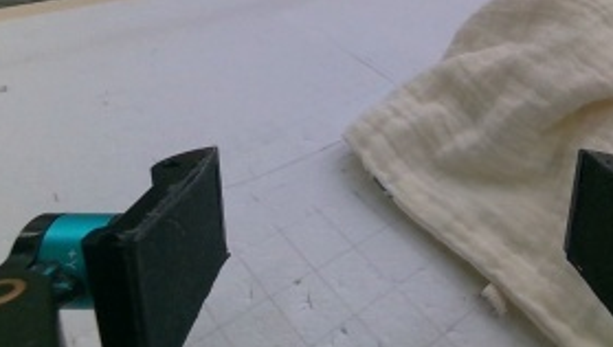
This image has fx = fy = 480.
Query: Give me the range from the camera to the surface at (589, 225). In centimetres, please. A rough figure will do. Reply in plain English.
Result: Along the camera's viewing axis, the surface at (589, 225) is 9 cm out.
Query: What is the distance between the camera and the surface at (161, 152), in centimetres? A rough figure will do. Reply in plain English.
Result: In camera coordinates, the surface at (161, 152) has a depth of 23 cm.
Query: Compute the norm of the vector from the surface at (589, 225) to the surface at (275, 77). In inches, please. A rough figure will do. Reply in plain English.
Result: The distance of the surface at (589, 225) from the surface at (275, 77) is about 9 in.
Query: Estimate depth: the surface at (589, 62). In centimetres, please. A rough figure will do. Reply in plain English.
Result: The distance between the lens and the surface at (589, 62) is 17 cm.
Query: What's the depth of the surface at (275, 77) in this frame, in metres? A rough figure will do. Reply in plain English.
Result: In camera coordinates, the surface at (275, 77) has a depth of 0.29 m.
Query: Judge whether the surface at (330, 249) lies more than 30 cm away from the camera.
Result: no
